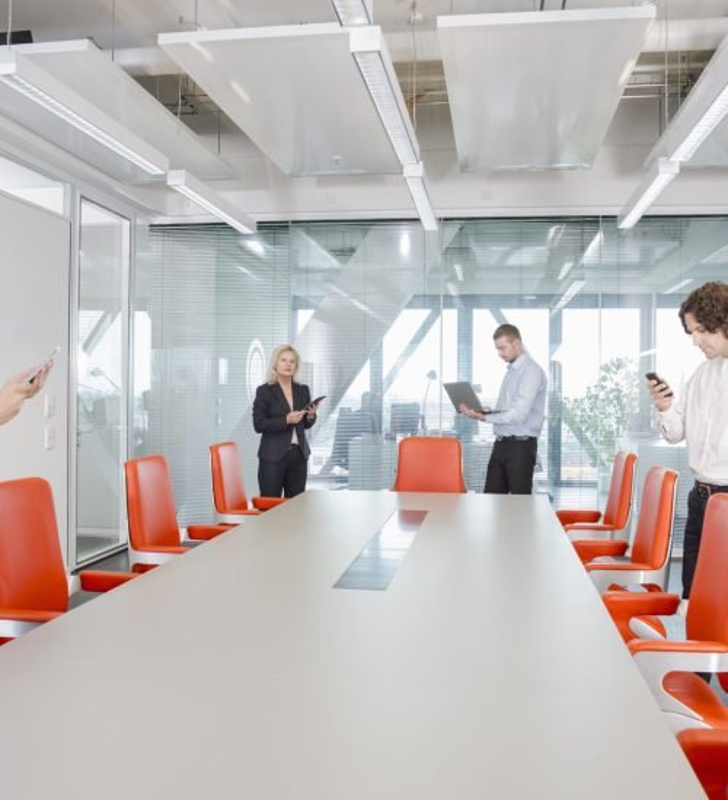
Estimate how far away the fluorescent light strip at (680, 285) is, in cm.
696.3
